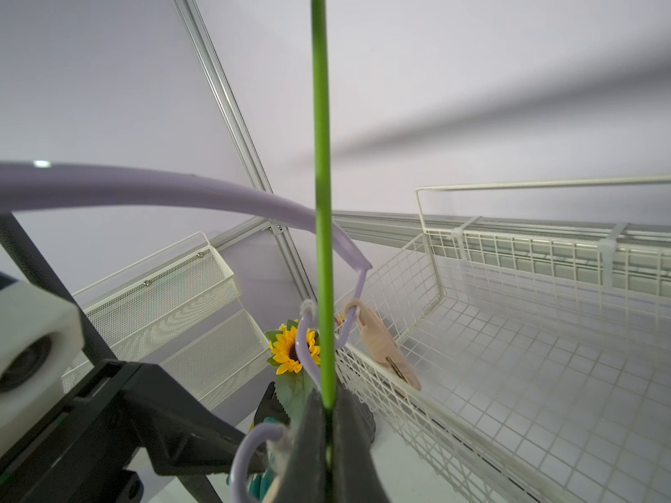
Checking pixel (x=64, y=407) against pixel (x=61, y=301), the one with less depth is pixel (x=61, y=301).
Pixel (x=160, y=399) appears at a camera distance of 14cm.
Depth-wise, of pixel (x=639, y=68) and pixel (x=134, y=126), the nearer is pixel (x=639, y=68).
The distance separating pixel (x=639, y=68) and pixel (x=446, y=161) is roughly 13cm.
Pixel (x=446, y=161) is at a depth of 27cm.
